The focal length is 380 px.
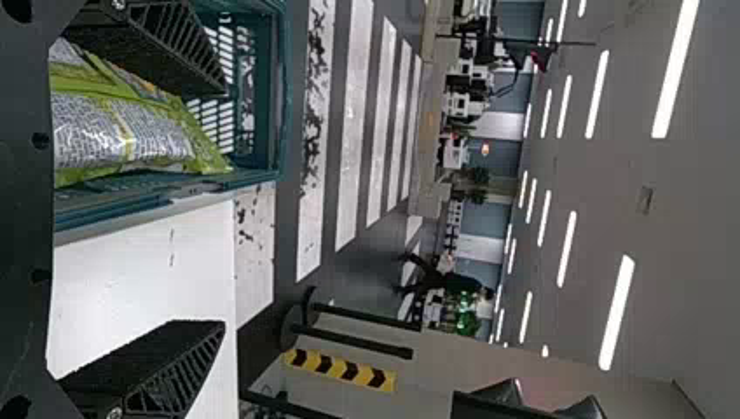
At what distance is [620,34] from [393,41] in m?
3.129

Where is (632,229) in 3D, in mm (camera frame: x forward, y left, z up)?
(3707, -2592, -216)

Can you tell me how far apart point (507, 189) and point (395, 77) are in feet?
31.839

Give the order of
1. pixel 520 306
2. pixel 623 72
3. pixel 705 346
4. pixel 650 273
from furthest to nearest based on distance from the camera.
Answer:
pixel 520 306 → pixel 623 72 → pixel 650 273 → pixel 705 346

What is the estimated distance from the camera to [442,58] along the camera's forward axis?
6.208 metres

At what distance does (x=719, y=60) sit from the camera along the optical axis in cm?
272.6

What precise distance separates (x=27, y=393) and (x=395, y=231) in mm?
5721

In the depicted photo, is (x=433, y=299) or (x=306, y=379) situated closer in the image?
(x=306, y=379)

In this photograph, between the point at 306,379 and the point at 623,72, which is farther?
the point at 623,72

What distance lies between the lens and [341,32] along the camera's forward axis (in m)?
2.839

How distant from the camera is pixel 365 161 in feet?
12.722

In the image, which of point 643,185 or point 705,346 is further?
point 643,185

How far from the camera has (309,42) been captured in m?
2.387

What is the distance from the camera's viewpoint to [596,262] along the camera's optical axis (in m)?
4.589

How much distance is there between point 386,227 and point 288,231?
9.448 feet

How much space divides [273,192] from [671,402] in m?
2.867

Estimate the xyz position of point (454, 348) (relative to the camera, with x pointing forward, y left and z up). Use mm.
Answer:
(2907, -650, -1084)

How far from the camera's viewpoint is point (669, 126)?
328.5 centimetres

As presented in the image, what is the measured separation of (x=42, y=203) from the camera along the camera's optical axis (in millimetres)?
118

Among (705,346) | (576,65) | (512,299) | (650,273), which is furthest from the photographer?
(512,299)

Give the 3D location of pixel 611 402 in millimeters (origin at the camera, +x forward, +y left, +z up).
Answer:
(2396, -1544, -1247)

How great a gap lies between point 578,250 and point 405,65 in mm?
3569

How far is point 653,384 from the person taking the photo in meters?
2.619
